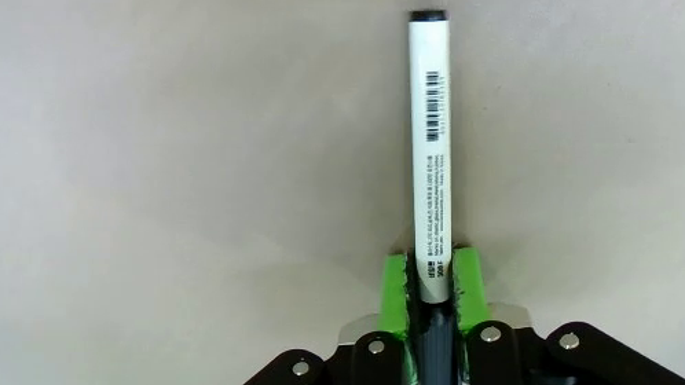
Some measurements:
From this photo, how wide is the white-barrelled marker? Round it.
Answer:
About 1 cm.
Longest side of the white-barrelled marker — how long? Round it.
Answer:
About 8 cm.
